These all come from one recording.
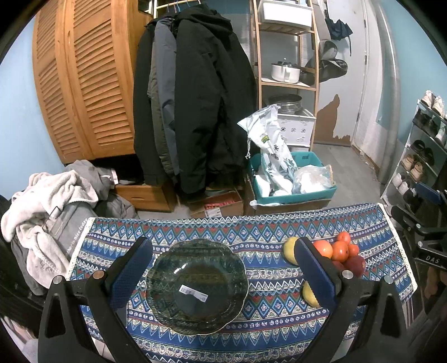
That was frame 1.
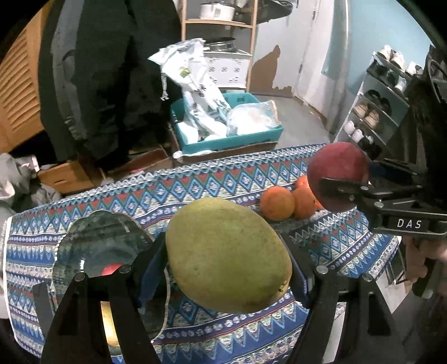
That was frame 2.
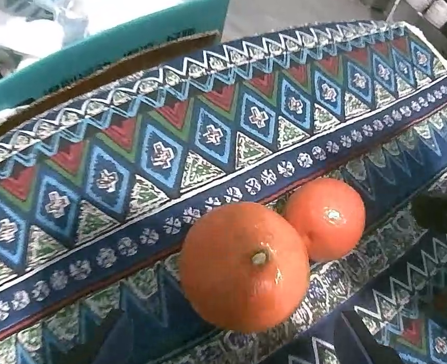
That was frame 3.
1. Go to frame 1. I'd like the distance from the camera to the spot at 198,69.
17.7 inches.
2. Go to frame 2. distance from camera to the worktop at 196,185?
13.1 inches.
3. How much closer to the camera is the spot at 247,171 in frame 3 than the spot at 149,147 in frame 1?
16.1 inches.
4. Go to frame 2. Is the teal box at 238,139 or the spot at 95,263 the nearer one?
The spot at 95,263.
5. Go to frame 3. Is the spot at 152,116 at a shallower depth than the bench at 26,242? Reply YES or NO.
NO.
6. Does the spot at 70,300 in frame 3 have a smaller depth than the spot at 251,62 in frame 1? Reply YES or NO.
YES.
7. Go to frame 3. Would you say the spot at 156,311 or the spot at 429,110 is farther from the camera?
The spot at 429,110.
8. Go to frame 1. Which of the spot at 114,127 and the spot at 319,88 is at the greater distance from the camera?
The spot at 319,88.
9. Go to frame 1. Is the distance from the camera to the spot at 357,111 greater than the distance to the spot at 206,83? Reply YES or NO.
YES.
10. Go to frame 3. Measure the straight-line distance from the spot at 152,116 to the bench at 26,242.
4.2 inches.
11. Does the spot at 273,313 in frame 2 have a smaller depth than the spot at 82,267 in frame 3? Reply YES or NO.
NO.
